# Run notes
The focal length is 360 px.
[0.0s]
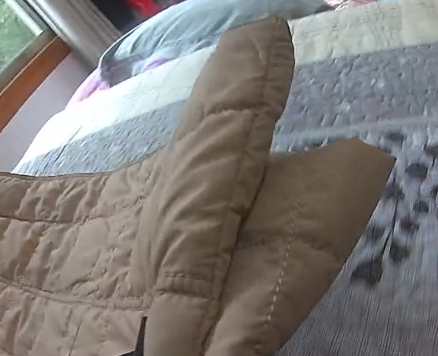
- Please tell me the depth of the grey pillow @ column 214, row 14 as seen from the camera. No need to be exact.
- Around 1003mm.
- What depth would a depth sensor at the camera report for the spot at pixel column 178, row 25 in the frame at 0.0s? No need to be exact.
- The spot at pixel column 178, row 25 in the frame at 0.0s sits about 1059mm away.
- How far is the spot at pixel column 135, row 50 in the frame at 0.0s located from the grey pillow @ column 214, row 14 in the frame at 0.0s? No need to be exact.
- Roughly 294mm in a straight line.
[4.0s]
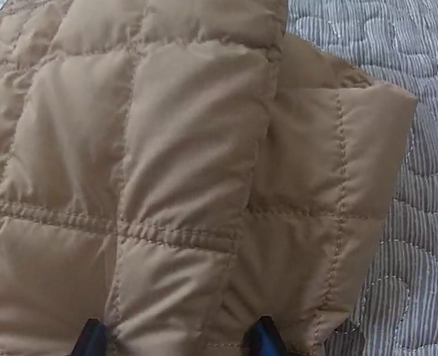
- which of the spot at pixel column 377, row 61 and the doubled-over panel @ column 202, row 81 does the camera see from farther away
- The spot at pixel column 377, row 61 is more distant.
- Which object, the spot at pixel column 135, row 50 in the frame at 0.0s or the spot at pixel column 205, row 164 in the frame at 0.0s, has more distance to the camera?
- The spot at pixel column 135, row 50 in the frame at 0.0s is farther.
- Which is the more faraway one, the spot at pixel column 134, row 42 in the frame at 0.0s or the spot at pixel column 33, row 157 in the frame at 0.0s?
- The spot at pixel column 134, row 42 in the frame at 0.0s sits farther back.
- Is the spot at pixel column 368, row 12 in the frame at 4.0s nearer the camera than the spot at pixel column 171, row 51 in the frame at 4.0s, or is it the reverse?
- The spot at pixel column 171, row 51 in the frame at 4.0s is closer.
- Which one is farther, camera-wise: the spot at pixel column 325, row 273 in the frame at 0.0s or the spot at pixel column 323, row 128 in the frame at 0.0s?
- The spot at pixel column 323, row 128 in the frame at 0.0s is more distant.
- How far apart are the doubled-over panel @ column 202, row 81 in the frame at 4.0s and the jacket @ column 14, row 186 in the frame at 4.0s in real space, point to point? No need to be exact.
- About 75mm apart.
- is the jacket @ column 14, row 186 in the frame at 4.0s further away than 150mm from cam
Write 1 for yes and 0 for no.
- 0
